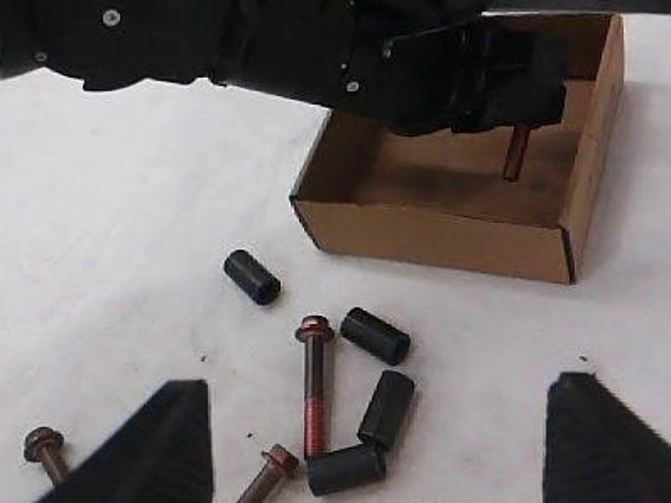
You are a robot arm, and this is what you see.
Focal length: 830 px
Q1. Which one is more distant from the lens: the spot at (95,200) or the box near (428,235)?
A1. That would be the spot at (95,200).

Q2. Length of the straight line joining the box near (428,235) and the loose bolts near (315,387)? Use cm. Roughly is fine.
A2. Somewhere around 9 cm.

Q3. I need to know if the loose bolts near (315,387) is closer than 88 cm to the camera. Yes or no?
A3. Yes.

